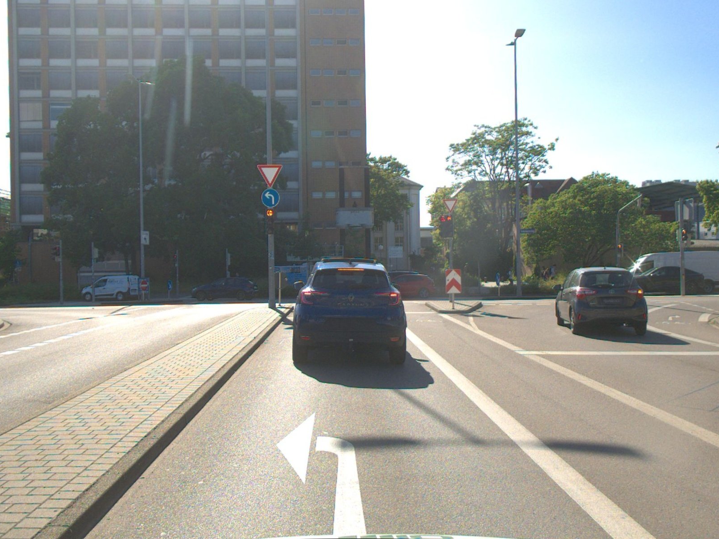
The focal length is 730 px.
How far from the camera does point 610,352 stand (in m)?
13.3

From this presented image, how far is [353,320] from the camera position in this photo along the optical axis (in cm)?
1079

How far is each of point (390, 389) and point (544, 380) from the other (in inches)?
91.5

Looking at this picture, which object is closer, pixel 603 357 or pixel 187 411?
pixel 187 411

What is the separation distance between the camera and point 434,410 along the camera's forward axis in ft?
25.7

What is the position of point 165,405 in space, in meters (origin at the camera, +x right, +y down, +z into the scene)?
(-1.95, 1.30, 7.28)

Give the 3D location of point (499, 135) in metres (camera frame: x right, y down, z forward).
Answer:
(14.62, -13.39, 75.87)

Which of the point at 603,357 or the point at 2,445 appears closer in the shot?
the point at 2,445

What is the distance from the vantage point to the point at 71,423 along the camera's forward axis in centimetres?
634

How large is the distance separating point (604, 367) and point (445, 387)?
3393mm

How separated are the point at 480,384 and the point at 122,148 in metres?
55.0

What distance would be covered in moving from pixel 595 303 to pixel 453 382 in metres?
7.75

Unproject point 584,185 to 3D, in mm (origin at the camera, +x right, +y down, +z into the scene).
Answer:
(17247, -6166, 55707)

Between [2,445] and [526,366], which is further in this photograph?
[526,366]

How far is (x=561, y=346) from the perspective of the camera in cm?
1421

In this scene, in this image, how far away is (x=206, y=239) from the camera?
6087 cm

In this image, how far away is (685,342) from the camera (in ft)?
49.2

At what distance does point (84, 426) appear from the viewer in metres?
6.38

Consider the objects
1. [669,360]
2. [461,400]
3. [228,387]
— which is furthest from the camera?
[669,360]

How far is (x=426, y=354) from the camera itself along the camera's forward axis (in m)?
12.8

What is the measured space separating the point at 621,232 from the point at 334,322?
45308 millimetres

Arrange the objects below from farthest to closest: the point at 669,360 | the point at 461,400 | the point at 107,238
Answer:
the point at 107,238
the point at 669,360
the point at 461,400

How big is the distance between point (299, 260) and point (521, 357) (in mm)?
50835
